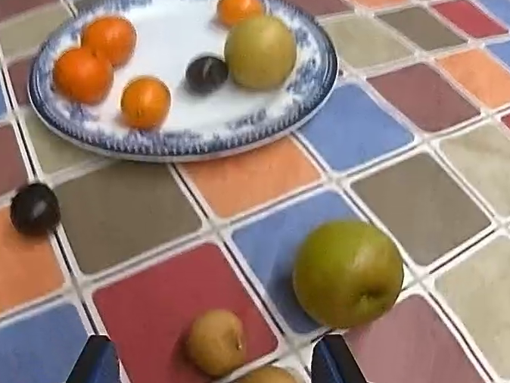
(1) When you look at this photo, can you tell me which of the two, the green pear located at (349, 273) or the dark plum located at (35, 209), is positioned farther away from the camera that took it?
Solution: The dark plum.
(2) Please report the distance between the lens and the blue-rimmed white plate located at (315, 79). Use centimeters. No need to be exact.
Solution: 29 cm.
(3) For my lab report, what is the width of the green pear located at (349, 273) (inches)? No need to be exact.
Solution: 2 in.
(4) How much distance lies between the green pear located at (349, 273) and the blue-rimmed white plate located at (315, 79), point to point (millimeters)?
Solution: 162 mm.
